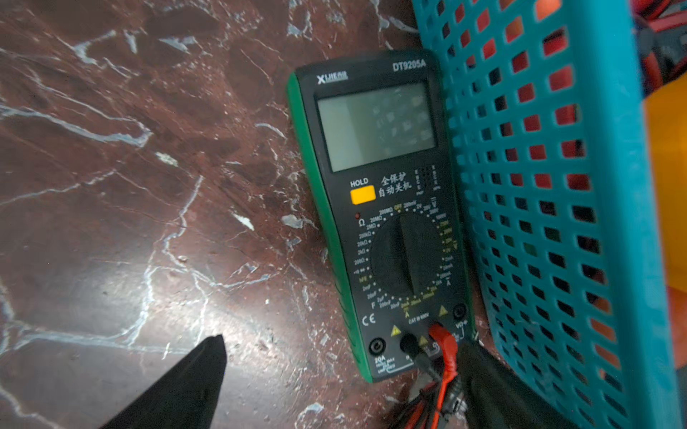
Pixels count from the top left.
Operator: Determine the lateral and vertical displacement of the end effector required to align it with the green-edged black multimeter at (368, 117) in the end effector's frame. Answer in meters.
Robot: Move the gripper 0.015 meters right and 0.072 meters up.
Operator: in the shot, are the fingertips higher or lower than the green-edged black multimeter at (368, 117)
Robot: The fingertips are lower in the shot.
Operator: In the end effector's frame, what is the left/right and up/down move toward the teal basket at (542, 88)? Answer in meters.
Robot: Aligning the claw with the teal basket at (542, 88) in the gripper's frame takes 0.069 meters right and 0.086 meters up.
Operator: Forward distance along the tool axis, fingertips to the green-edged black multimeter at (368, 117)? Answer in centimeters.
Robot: Approximately 7.3 centimeters.
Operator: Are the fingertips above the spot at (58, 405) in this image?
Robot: Yes.
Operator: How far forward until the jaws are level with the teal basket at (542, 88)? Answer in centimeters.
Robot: 2.8 centimeters more.
